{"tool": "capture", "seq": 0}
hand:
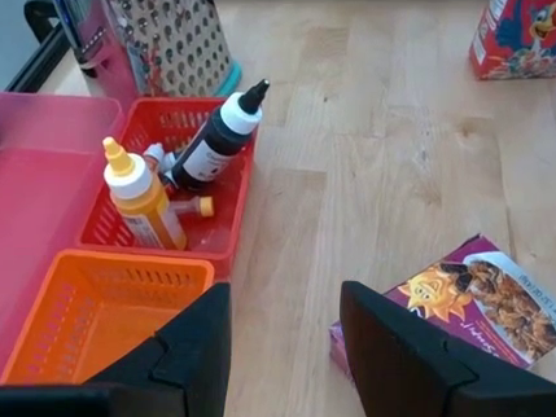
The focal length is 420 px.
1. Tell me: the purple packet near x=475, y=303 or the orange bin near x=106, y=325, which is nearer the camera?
the purple packet
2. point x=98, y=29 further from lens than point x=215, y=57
no
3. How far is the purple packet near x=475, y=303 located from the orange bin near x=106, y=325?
roughly 24.4 cm
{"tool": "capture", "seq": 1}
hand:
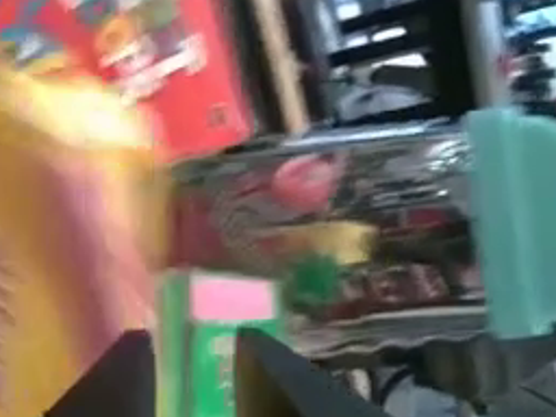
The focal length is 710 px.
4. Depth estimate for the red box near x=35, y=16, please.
roughly 18.5 cm
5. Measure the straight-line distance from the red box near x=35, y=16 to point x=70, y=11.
roughly 1.0 cm
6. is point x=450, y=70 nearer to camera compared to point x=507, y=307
no
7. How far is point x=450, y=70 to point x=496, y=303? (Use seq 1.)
roughly 78.6 cm
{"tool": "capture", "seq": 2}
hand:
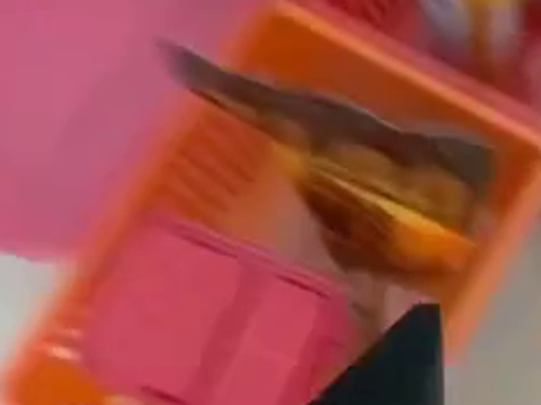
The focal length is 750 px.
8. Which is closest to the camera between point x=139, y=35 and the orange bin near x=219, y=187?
the orange bin near x=219, y=187
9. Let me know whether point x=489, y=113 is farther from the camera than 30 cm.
no
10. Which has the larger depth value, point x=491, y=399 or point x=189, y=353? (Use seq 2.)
point x=491, y=399
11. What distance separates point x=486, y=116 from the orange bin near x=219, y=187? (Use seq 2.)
roughly 10.2 cm
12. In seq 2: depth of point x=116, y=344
roughly 20.3 cm
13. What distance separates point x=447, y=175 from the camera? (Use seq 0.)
roughly 35.7 cm
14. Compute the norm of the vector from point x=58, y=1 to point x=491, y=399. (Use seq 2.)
roughly 23.9 cm
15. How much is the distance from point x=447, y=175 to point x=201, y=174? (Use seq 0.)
roughly 20.1 cm
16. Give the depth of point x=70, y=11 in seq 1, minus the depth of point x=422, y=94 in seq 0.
-23.0 cm
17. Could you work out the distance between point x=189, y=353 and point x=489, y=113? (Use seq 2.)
roughly 11.1 cm
